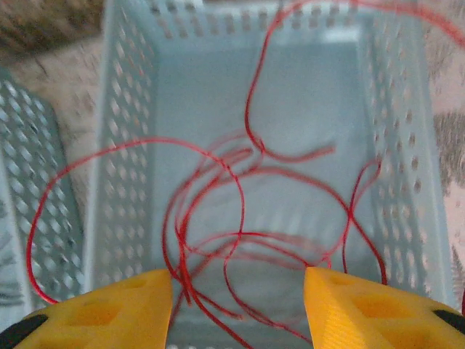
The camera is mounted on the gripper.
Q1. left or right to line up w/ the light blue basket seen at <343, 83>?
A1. right

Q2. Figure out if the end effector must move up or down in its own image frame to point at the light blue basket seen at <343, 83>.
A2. up

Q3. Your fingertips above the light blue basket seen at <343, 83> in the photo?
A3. no

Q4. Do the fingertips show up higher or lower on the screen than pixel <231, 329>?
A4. higher

